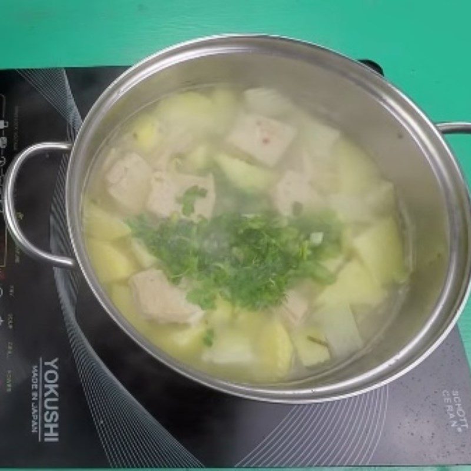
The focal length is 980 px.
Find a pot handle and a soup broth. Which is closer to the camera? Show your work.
Pot handle: at (13, 212), depth: about 57.5 cm
Soup broth: at (245, 234), depth: about 66.1 cm
Comparison: 57.5 < 66.1
Closer: pot handle
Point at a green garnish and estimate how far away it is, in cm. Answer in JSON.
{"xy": [242, 254], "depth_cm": 65.4}
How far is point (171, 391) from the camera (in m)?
0.632
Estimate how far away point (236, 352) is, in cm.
63.1
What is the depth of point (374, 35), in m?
0.793
